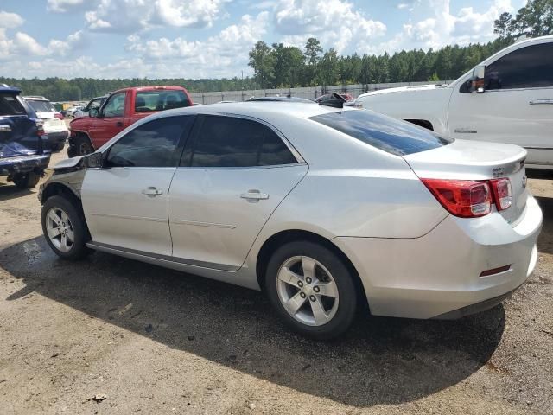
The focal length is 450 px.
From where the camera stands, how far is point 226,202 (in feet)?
10.5

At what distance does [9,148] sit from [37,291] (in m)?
5.00

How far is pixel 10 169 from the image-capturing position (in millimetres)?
7820

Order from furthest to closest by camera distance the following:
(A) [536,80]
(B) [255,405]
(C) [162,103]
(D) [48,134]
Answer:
(D) [48,134], (C) [162,103], (A) [536,80], (B) [255,405]

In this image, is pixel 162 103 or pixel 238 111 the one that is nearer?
pixel 238 111

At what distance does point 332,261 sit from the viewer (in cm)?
279

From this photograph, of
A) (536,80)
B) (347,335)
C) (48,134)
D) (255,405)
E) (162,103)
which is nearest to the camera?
(255,405)

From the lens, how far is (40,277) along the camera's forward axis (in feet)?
14.4

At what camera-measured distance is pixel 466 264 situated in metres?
2.48

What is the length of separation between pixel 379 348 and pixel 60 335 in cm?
228

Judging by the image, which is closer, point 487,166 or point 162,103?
point 487,166

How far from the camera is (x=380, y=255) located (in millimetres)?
2635

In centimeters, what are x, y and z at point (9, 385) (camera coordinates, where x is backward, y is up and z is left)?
(-276, -109, 165)

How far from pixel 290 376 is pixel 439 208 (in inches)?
52.0

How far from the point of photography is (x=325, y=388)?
2584 mm

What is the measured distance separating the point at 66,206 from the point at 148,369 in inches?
93.2

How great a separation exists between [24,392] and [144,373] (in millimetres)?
698

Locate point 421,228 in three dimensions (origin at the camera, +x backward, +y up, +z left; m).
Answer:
(-2.52, -0.12, -0.81)

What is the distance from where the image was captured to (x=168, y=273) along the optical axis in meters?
4.35

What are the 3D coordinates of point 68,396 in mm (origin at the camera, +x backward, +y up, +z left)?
(-2627, -1104, 1215)

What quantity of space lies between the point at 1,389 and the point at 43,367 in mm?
258

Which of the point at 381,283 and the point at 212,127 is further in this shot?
the point at 212,127

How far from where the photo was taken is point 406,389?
100 inches
